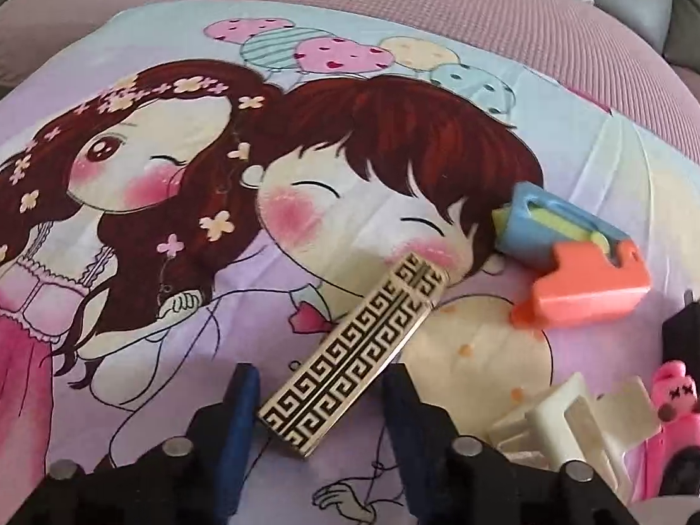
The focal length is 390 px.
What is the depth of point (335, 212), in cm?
15.4
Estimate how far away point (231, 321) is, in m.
0.132
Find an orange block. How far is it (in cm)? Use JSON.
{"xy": [587, 289], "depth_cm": 11.7}
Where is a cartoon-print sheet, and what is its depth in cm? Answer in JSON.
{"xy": [201, 184], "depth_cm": 15.9}
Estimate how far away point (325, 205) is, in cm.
15.5
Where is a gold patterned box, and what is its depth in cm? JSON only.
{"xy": [355, 353], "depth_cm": 11.9}
